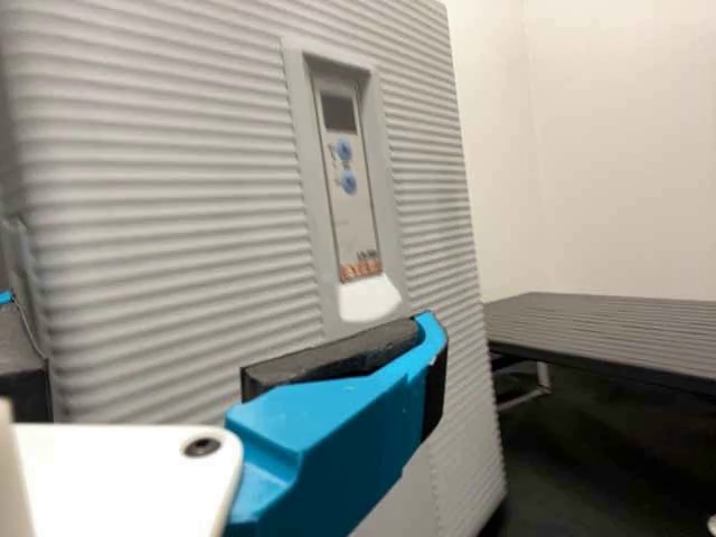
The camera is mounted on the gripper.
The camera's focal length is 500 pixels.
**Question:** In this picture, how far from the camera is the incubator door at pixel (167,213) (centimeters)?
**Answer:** 20.3cm

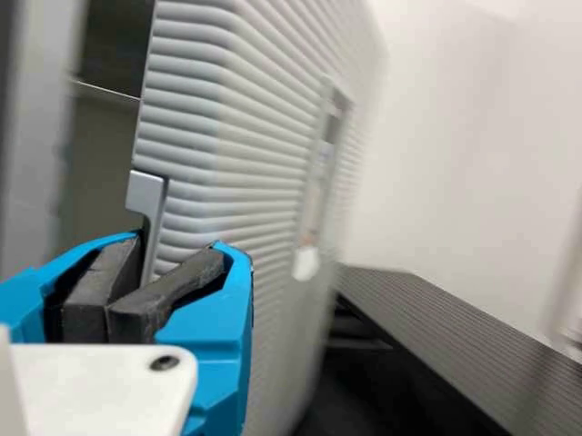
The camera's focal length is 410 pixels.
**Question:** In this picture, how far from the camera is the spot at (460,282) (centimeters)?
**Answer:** 89.1cm

